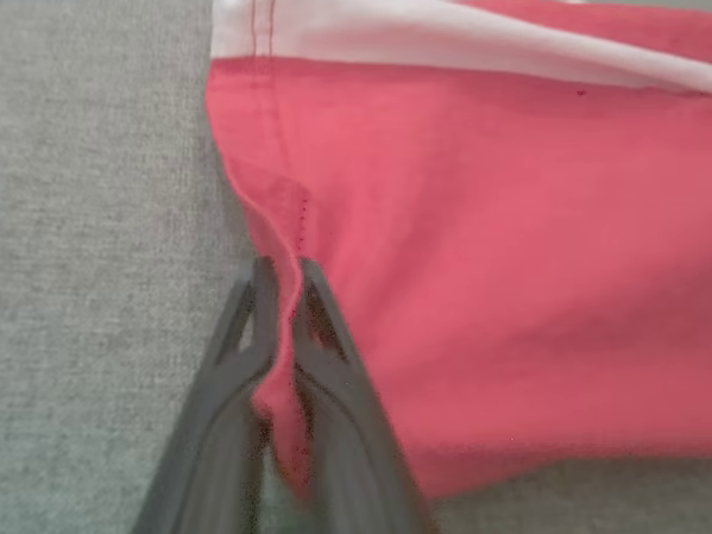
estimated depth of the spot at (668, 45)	0.195 m
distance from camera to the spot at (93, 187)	0.127 m
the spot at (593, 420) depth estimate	0.116 m
